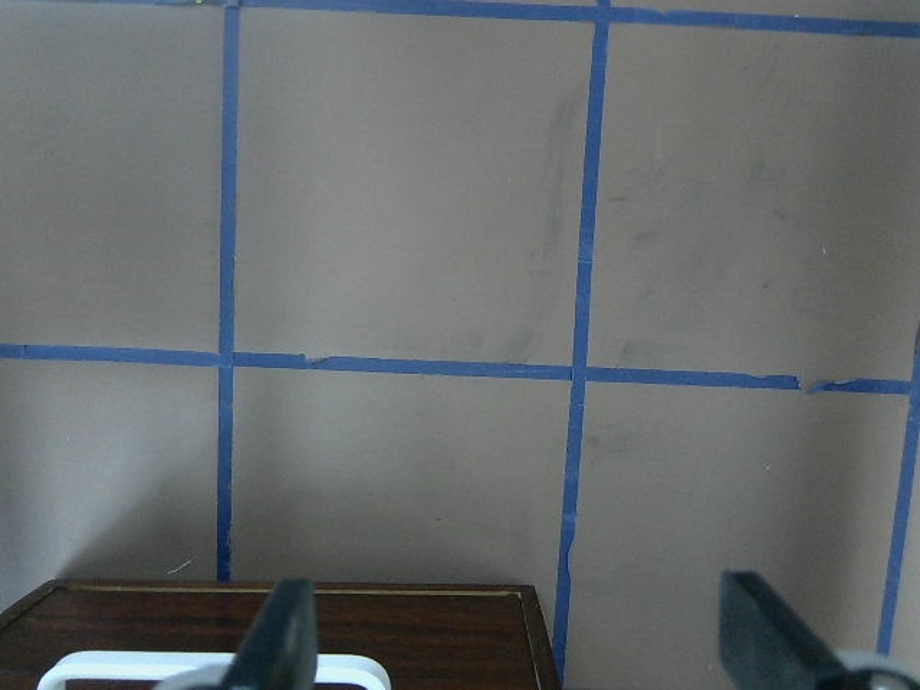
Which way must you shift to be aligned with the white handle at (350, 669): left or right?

left

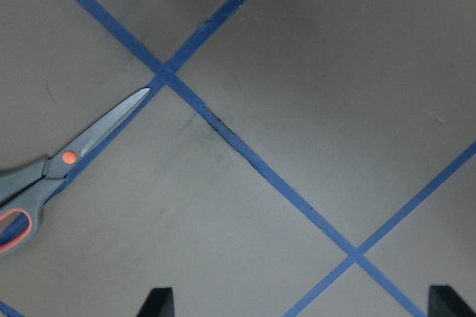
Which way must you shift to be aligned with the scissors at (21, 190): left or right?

left

